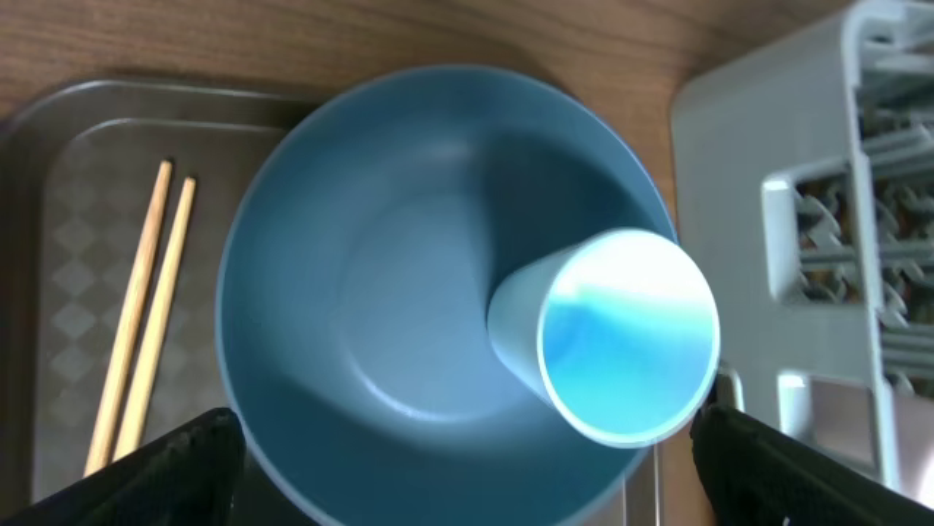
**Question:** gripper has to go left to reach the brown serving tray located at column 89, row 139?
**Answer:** yep

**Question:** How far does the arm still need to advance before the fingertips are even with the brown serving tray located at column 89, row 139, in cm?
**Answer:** 13.0

